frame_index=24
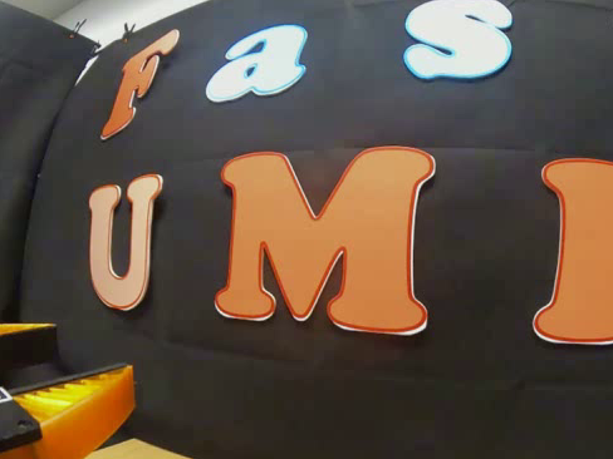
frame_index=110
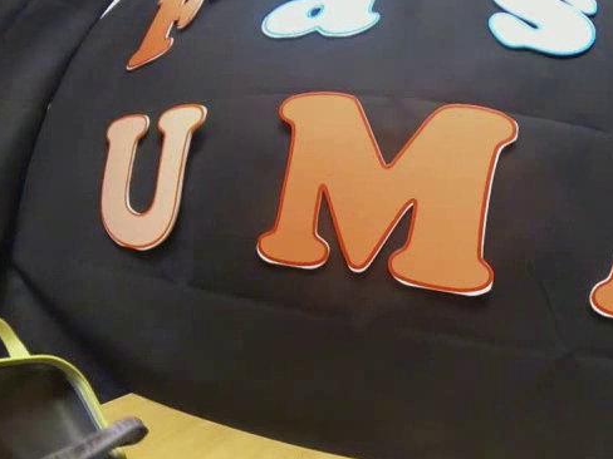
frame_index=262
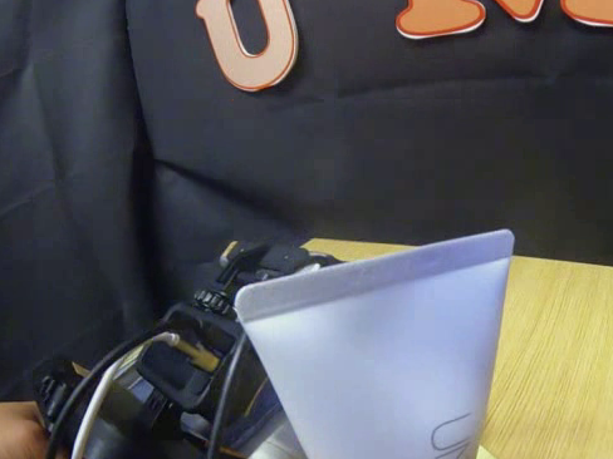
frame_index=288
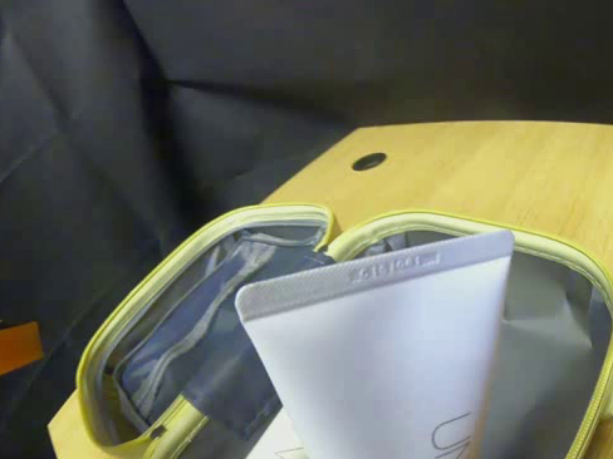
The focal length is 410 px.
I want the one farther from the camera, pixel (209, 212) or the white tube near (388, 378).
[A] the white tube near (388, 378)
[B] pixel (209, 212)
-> B
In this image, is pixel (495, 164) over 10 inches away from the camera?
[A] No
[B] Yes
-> B
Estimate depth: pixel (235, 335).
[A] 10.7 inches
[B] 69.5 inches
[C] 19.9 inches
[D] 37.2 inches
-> A
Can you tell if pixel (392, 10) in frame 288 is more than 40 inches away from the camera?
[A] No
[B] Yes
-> A
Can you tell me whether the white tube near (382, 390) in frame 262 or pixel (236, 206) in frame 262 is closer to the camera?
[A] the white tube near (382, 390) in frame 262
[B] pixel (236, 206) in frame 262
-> A
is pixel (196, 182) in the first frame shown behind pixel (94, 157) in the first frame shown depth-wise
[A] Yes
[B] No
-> B
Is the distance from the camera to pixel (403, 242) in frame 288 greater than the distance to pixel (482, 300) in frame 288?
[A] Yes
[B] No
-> A
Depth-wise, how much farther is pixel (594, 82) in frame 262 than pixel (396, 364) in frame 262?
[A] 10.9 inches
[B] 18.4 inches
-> A
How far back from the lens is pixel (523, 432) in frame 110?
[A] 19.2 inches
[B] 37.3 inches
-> A
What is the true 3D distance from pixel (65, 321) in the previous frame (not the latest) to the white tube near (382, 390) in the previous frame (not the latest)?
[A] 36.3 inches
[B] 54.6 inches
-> A
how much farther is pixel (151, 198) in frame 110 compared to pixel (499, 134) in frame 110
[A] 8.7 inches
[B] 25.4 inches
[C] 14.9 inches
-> A
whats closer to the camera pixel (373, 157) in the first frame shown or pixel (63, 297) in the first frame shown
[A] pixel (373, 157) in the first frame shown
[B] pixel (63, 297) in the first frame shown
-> A
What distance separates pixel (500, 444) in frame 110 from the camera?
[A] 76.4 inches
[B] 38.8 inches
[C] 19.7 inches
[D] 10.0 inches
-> C
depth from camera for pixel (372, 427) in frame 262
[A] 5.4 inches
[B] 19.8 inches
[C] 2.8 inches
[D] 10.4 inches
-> C
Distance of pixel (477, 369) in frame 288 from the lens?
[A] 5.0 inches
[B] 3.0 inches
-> B
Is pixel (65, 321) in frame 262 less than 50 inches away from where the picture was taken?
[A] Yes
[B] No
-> A
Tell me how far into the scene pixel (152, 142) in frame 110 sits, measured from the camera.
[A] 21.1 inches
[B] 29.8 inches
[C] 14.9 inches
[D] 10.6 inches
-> B
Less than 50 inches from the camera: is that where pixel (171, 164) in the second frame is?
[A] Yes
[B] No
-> A
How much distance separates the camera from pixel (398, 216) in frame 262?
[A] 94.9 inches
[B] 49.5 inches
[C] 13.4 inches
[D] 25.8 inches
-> D
